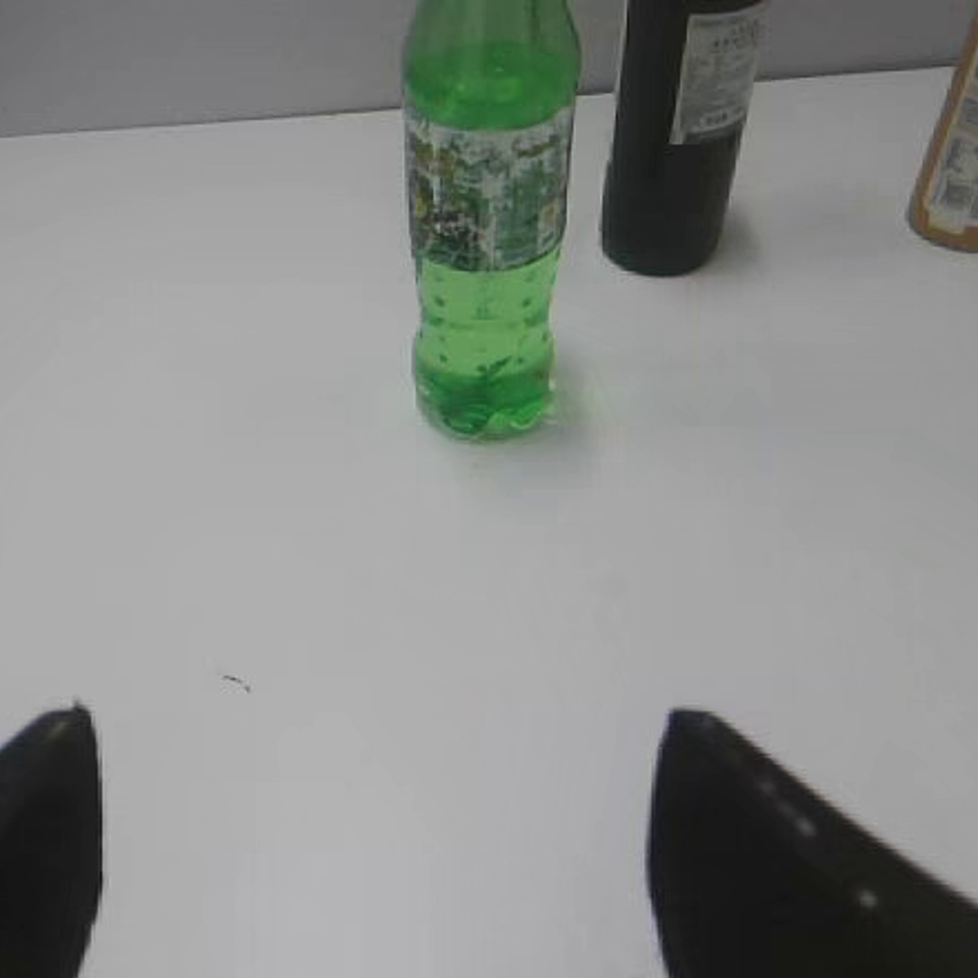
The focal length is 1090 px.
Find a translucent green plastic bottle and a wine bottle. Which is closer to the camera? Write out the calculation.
Translucent green plastic bottle: pixel (490, 65), depth: about 35.5 cm
Wine bottle: pixel (687, 50), depth: about 45.7 cm
Comparison: 35.5 < 45.7
Closer: translucent green plastic bottle
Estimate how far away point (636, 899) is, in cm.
34.7
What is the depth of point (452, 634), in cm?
41.9
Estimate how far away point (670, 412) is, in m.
0.492
